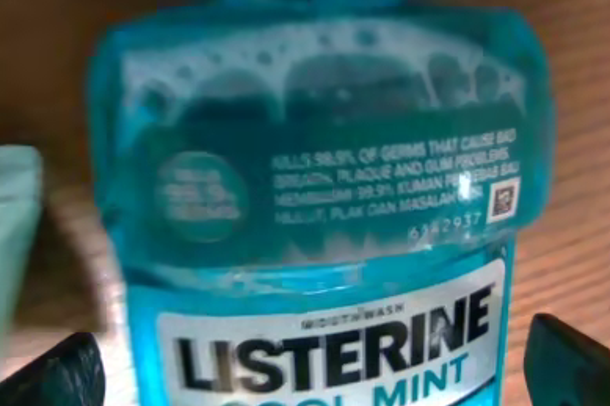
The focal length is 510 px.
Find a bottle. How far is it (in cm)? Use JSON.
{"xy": [319, 107], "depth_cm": 6.5}
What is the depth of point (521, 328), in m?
0.125
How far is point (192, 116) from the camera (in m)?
0.065
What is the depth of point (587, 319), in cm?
12.9
